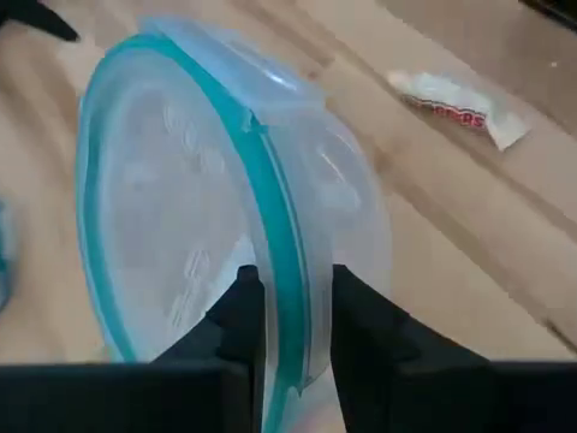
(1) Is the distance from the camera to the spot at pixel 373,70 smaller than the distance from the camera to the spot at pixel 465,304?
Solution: no
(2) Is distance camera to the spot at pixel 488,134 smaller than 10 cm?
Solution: no
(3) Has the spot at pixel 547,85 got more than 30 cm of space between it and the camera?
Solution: no
